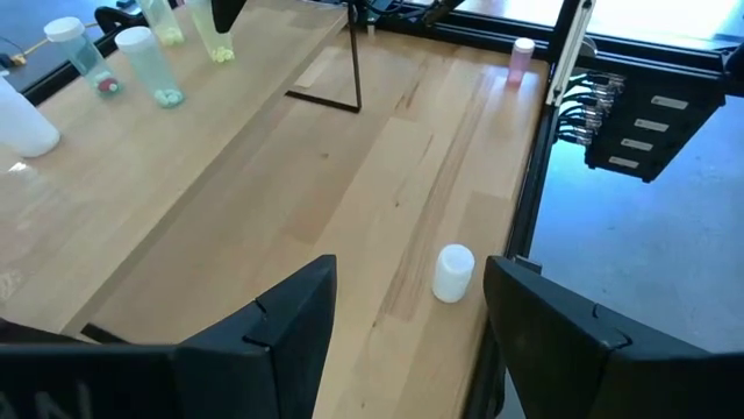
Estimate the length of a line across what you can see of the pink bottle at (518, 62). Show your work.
Actual size ≈ 6.5 cm
Edge pixels: (512, 84), (526, 38)
Apparent size = √((526 - 512)² + (84 - 38)²) = 48 px
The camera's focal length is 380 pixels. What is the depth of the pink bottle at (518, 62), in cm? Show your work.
Distance = focal length · actual size / apparent size = 380 · 6.5 / 48 = 51.5 cm
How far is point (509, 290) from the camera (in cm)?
8.9
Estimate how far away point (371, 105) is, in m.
0.545
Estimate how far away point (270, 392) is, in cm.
6.0
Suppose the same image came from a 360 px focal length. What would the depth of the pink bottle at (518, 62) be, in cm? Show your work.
Distance = focal length · actual size / apparent size = 360 · 6.5 / 48 = 48.8 cm
